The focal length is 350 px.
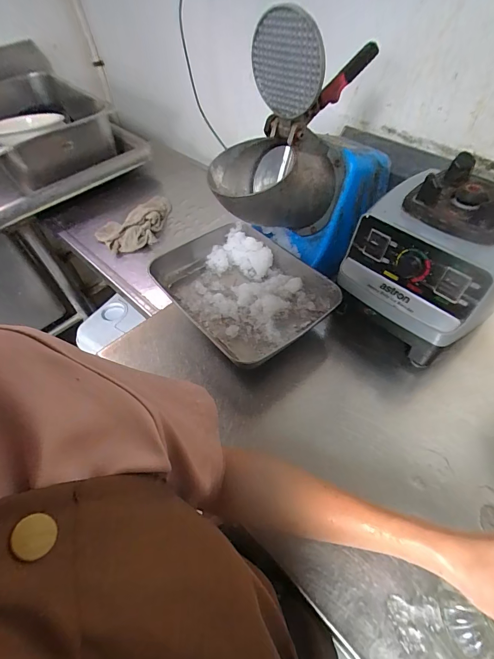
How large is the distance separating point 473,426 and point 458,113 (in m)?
0.52

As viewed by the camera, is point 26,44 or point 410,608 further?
point 26,44

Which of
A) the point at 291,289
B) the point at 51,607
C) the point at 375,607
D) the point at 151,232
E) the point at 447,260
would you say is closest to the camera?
the point at 51,607

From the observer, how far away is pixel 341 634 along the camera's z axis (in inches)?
12.76

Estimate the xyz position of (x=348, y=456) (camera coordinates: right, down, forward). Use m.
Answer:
(0.125, 0.157, 0.428)

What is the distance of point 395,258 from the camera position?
0.45 m

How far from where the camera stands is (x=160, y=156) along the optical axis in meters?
1.13

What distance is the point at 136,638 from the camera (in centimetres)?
14.1

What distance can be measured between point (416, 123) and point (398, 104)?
0.05 meters

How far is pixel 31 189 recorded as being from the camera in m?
0.91

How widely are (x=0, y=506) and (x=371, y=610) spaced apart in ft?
1.18

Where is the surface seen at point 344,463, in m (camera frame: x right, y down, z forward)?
(0.120, 0.166, 0.427)

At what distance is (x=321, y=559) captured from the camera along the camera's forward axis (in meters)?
0.36

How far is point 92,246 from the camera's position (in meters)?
0.86

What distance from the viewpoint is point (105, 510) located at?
0.16 metres

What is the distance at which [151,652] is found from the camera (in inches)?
5.62

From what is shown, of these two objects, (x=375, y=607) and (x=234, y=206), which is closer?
(x=375, y=607)

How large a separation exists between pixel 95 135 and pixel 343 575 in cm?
131.2

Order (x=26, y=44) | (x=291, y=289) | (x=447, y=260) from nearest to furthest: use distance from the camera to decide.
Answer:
(x=447, y=260) → (x=291, y=289) → (x=26, y=44)

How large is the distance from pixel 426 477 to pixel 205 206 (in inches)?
32.44

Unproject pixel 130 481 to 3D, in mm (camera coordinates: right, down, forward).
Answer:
(-60, 78, 177)

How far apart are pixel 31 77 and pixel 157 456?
1494mm

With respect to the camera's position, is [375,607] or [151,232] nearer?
[375,607]
